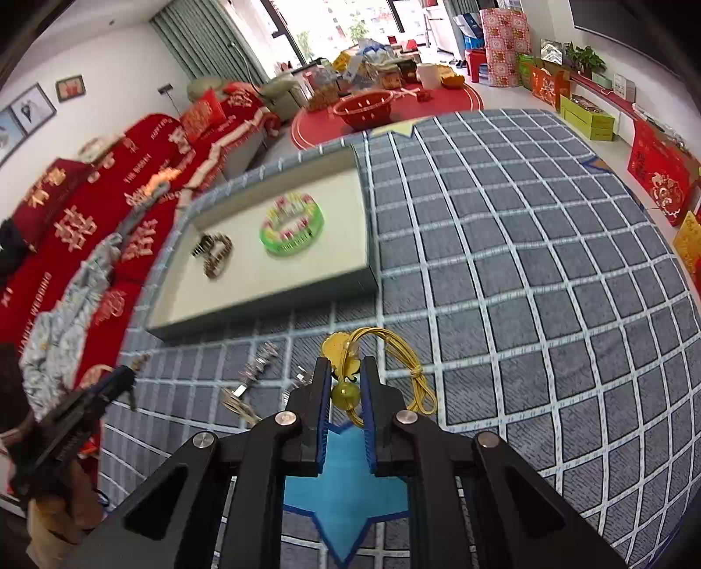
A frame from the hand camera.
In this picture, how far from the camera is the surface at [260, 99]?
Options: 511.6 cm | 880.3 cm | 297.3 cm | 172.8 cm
172.8 cm
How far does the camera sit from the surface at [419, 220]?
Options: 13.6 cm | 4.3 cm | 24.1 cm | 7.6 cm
24.1 cm
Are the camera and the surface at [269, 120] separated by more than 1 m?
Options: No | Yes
Yes
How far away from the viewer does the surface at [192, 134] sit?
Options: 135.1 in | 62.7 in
62.7 in
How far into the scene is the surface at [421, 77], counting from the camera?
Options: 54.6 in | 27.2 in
27.2 in
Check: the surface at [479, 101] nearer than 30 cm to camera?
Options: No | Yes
No
